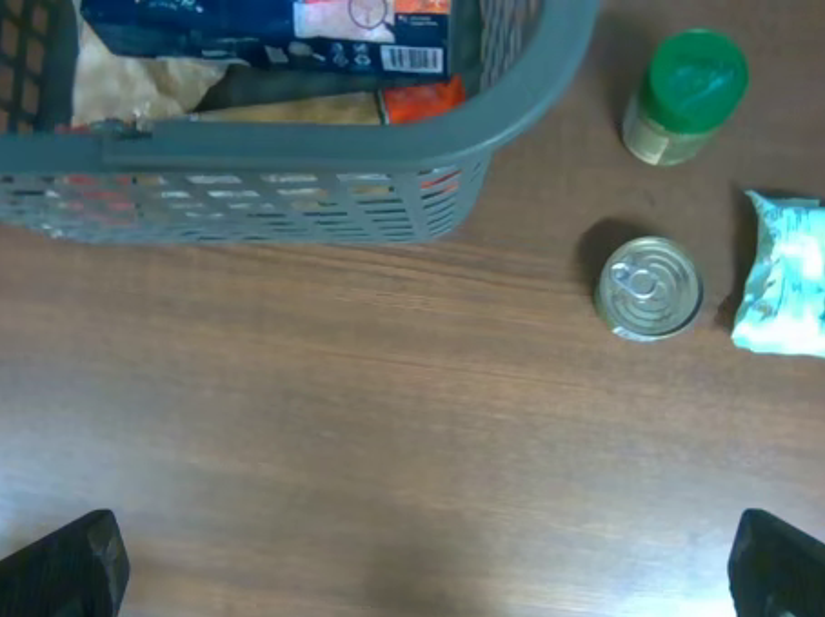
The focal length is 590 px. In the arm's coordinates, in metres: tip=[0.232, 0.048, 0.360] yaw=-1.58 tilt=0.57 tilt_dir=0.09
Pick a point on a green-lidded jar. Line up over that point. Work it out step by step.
Green-lidded jar: at (685, 95)
Where the gripper would land: (463, 434)
Gap right in the picture ≈ 0.154 m
Gap up in the picture ≈ 0.232 m
Picture right, in the arm's axes = (cos(yaw), sin(yaw)) = (cos(-1.58), sin(-1.58)) = (-0.009, -1.000)
Picture up, in the arm's axes = (-sin(yaw), cos(yaw)) = (1.000, -0.009)
Move = gap right · picture right + gap up · picture up = 0.154 · (-0.009, -1.000) + 0.232 · (1.000, -0.009) = (0.231, -0.156) m
New position = tip + move = (0.232, 0.048) + (0.231, -0.156) = (0.463, -0.108) m
Distance to move = √(0.231² + (-0.156)²) = 0.279 m
Lined up already (within 0.02 m)? 0.279 ≥ 0.02, so no
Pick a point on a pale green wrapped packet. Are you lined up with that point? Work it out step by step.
Pale green wrapped packet: at (795, 273)
Where the gripper would land: (463, 434)
Gap right in the picture ≈ 0.245 m
Gap up in the picture ≈ 0.120 m
Picture right, in the arm's axes = (cos(yaw), sin(yaw)) = (cos(-1.58), sin(-1.58)) = (-0.009, -1.000)
Picture up, in the arm's axes = (-sin(yaw), cos(yaw)) = (1.000, -0.009)
Move = gap right · picture right + gap up · picture up = 0.245 · (-0.009, -1.000) + 0.120 · (1.000, -0.009) = (0.118, -0.246) m
New position = tip + move = (0.232, 0.048) + (0.118, -0.246) = (0.350, -0.198) m
Distance to move = √(0.118² + (-0.246)²) = 0.273 m
Lined up (within 0.02 m)? 0.273 ≥ 0.02, so no
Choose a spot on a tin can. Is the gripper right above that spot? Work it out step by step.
Tin can: at (649, 291)
Where the gripper would land: (463, 434)
Gap right in the picture ≈ 0.139 m
Gap up in the picture ≈ 0.107 m
Picture right, in the arm's axes = (cos(yaw), sin(yaw)) = (cos(-1.58), sin(-1.58)) = (-0.009, -1.000)
Picture up, in the arm's axes = (-sin(yaw), cos(yaw)) = (1.000, -0.009)
Move = gap right · picture right + gap up · picture up = 0.139 · (-0.009, -1.000) + 0.107 · (1.000, -0.009) = (0.106, -0.140) m
New position = tip + move = (0.232, 0.048) + (0.106, -0.140) = (0.338, -0.092) m
Distance to move = √(0.106² + (-0.140)²) = 0.176 m
Lined up (within 0.02 m)? 0.176 ≥ 0.02, so no
